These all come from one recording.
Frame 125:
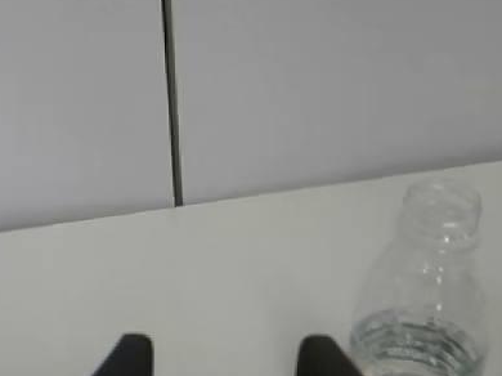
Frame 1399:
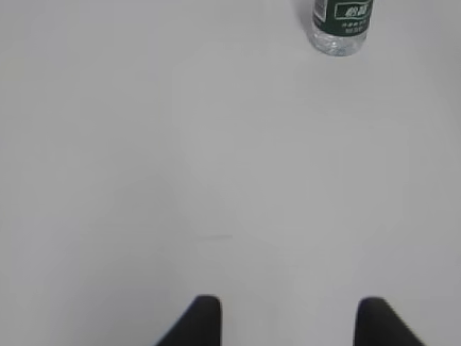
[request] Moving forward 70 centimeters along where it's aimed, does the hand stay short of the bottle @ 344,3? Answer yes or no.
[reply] no
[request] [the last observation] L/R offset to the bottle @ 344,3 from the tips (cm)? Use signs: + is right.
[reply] 5.4
